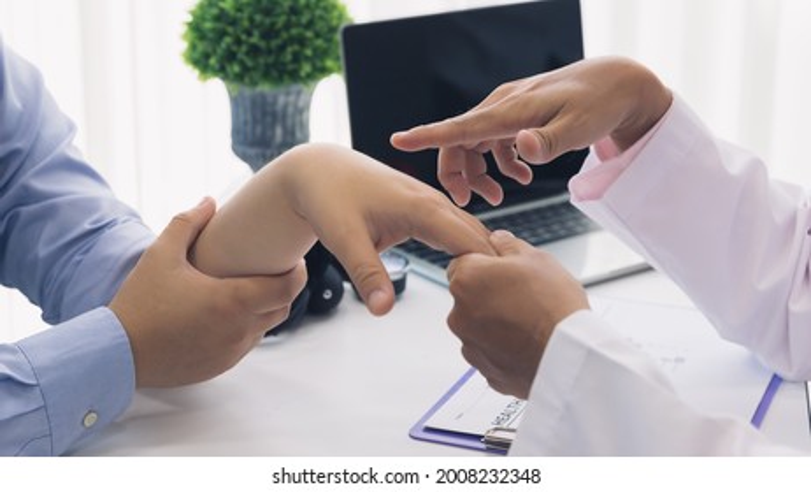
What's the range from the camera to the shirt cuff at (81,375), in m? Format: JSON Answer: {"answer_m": 1.32}
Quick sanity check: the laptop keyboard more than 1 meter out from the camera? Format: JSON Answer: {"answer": true}
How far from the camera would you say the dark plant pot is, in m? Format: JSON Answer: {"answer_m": 1.89}
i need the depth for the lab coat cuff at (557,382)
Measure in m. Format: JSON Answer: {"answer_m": 1.14}
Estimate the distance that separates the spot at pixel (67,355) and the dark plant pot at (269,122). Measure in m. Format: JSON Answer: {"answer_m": 0.63}
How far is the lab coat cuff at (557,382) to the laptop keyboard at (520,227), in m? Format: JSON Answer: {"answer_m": 0.71}
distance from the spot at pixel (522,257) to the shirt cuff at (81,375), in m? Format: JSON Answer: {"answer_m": 0.40}
